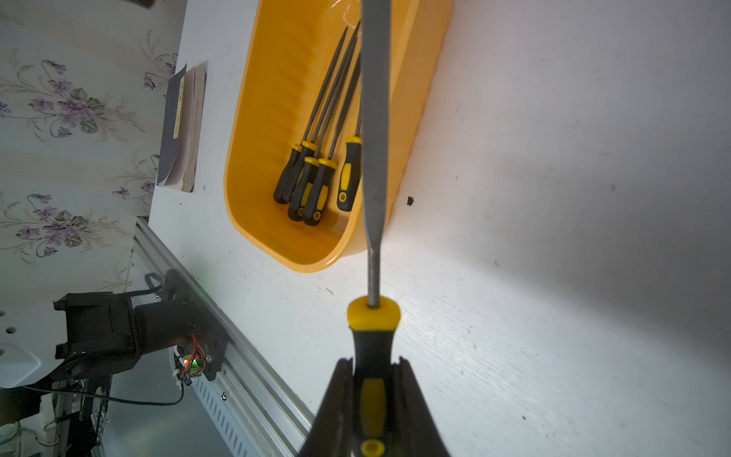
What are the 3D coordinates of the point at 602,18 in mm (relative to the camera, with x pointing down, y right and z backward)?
(-111, 135, -146)

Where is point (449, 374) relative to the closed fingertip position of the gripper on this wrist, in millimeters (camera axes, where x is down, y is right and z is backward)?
(49, 60, -90)

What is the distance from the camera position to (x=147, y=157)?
52.8 cm

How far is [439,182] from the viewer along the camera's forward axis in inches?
7.63

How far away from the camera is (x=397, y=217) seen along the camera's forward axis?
0.695ft

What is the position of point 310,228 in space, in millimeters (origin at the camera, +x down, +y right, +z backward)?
(1, -54, -251)

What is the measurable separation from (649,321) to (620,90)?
11.6cm

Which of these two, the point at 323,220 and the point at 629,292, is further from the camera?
the point at 323,220

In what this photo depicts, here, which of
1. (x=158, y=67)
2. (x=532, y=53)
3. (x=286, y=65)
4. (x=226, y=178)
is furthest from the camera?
(x=158, y=67)

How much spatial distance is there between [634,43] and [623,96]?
0.086 feet

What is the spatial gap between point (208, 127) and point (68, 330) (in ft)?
0.930

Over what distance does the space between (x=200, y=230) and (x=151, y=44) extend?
36.8 centimetres

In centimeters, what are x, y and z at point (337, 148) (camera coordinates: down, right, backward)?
(-7.1, -2.7, -24.8)

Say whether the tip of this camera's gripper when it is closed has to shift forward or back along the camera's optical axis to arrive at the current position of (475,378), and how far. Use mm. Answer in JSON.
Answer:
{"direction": "forward", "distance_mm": 81}

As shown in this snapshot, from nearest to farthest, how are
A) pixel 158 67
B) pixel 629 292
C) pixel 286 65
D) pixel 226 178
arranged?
pixel 629 292 < pixel 226 178 < pixel 286 65 < pixel 158 67

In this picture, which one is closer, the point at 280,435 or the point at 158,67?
the point at 280,435

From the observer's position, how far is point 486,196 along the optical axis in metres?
0.176

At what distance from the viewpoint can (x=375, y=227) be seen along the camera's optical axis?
0.075 metres

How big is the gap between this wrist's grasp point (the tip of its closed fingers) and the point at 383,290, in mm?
123

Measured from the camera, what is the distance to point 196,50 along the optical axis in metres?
0.425

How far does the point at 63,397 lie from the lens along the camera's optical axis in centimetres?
78.9

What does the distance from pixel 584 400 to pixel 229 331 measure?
1.194ft

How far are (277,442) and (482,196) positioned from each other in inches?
12.47

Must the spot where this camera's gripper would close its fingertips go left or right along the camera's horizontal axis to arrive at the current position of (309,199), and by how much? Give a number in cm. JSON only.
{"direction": "left", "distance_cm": 5.4}

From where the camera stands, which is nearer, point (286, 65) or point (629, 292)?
point (629, 292)

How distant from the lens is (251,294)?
317 millimetres

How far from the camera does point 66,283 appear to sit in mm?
498
